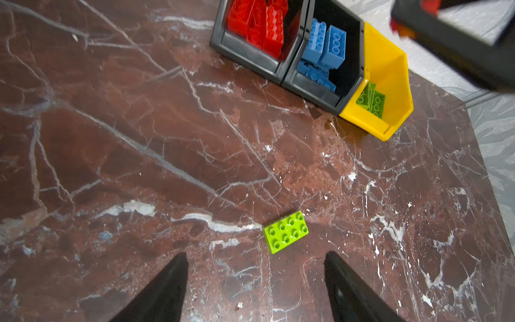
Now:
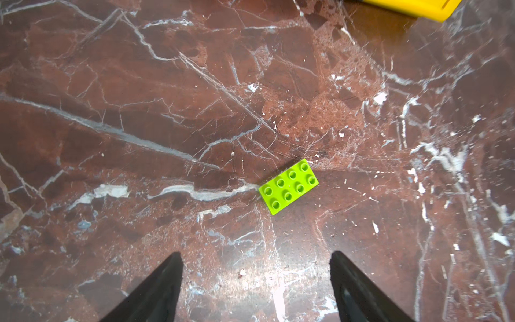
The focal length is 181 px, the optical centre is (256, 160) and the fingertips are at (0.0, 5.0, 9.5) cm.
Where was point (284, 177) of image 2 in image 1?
[285, 223]
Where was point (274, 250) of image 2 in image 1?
[269, 287]
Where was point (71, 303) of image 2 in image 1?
[68, 318]
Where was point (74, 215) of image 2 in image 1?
[99, 224]
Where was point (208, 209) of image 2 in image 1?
[220, 239]
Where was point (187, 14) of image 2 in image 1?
[230, 85]
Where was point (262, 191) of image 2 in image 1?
[267, 232]
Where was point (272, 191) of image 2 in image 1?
[275, 233]
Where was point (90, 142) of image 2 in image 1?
[132, 161]
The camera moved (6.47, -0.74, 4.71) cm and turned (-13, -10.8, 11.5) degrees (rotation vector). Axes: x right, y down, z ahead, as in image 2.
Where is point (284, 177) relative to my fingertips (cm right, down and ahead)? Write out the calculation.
In image 1: (285, 223)
Lens distortion: small
Without the rotation = (285, 223) rotated by (13, 10.8, -11.5) degrees = (327, 172)
Disparity in x = 327 - 284 = 43 px
Pixels from centre = 327 - 256 = 71 px
Depth = (focal length × move right - pixels from centre × move ahead) / disparity = (181 × 6.47 - 71 × 4.71) / 43 = (1171.07 - 334.41) / 43 = 836.66 / 43 = 19.5 cm
Right of the camera = (x - centre x) × depth / focal length = (284 - 256) × 19.5 / 181 = 3.0 cm
Down from the camera = (y - centre y) × depth / focal length = (177 - 160) × 19.5 / 181 = 1.8 cm
From the fingertips = (right, down, depth) - fingertips = (3.0, 1.8, 19.5) - (0.0, 5.0, 9.5) = (3.0, -3.2, 10.0) cm
Would closing now pinch that exact spot? no
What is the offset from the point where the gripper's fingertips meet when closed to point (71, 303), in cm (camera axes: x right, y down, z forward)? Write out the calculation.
In image 1: (68, 318)
Lens distortion: small
Without the rotation = (68, 318) rotated by (13, 10.8, -11.5) degrees = (169, 264)
Disparity in x = 169 - 71 = 98 px
Pixels from centre = 169 - 256 = -87 px
Depth = (focal length × move right - pixels from centre × move ahead) / disparity = (181 × 6.47 - (-87) × 4.71) / 98 = (1171.07 - (-409.77)) / 98 = 1580.84 / 98 = 16.1 cm
Right of the camera ≈ -16.5 cm
Down from the camera ≈ 12.0 cm
From the fingertips = (right, down, depth) - fingertips = (-16.5, 12.0, 16.1) - (0.0, 5.0, 9.5) = (-16.5, 7.0, 6.6) cm
Would closing now pinch that exact spot? no
